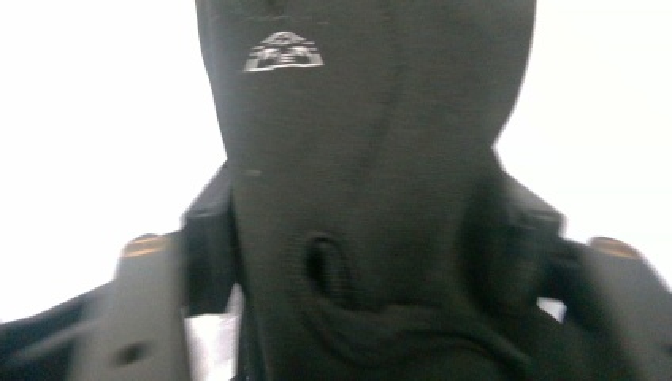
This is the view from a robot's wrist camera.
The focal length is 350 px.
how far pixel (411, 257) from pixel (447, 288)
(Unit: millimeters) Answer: 11 mm.
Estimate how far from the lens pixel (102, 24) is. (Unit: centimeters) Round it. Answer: 13 cm.
